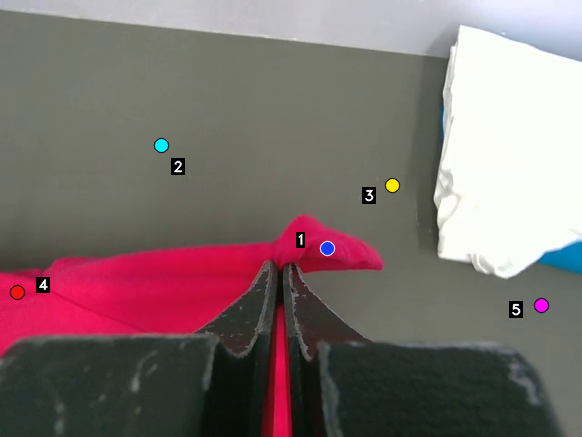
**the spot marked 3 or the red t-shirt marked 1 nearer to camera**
The red t-shirt marked 1, it seems.

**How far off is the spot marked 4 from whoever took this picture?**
Looks like 261 mm.

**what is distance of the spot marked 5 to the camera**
I'd estimate 309 mm.

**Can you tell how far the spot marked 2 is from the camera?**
342 mm or so.

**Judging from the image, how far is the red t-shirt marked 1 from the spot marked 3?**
Looks like 196 mm.

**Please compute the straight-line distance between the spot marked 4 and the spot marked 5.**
Roughly 426 mm.

